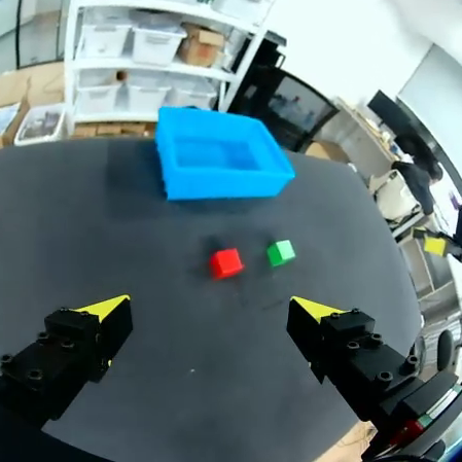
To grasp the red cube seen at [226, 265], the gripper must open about 1.6 inches.
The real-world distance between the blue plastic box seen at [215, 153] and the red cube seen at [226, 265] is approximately 9.7 inches.
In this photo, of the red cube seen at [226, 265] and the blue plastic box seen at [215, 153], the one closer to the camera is the red cube.
